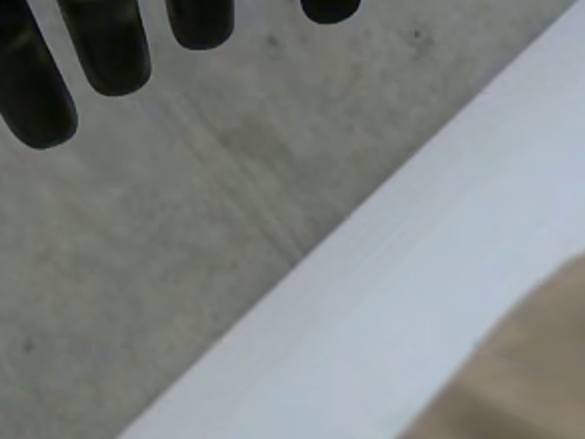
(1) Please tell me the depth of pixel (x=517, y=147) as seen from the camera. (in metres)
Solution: From the viewpoint of this photo, pixel (x=517, y=147) is 0.534 metres away.
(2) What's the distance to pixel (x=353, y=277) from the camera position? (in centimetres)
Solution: Relative to the camera, pixel (x=353, y=277) sits at a depth of 54.5 centimetres.
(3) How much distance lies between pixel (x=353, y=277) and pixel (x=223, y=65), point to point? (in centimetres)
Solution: The distance of pixel (x=353, y=277) from pixel (x=223, y=65) is about 22.2 centimetres.
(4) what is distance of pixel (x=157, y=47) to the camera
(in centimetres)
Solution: The estimated depth of pixel (x=157, y=47) from the camera is 64.3 centimetres.
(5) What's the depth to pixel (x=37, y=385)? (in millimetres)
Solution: The range from the camera to pixel (x=37, y=385) is 607 millimetres.
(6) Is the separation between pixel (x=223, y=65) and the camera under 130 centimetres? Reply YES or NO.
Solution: YES.
